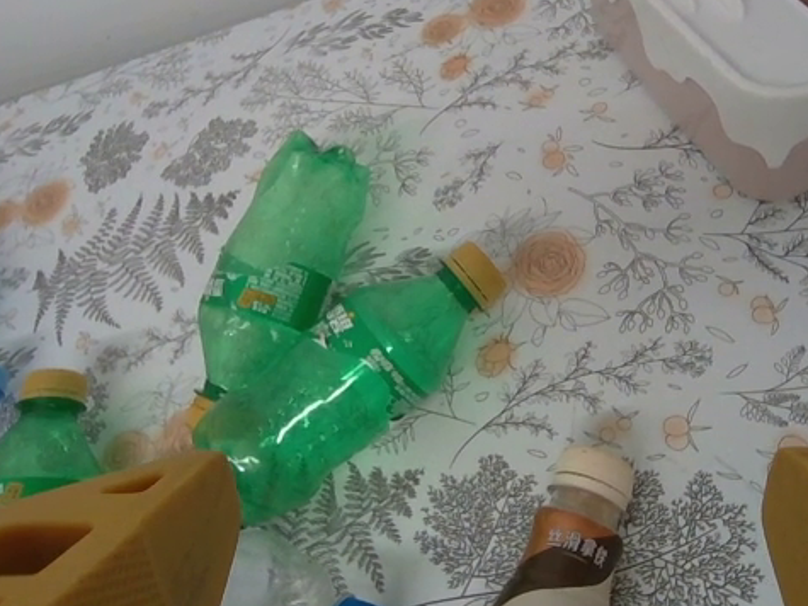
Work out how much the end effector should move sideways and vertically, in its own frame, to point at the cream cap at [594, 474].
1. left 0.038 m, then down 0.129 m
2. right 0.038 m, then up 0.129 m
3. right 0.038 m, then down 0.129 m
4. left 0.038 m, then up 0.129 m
3
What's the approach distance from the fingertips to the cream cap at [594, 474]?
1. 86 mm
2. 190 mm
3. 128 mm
3
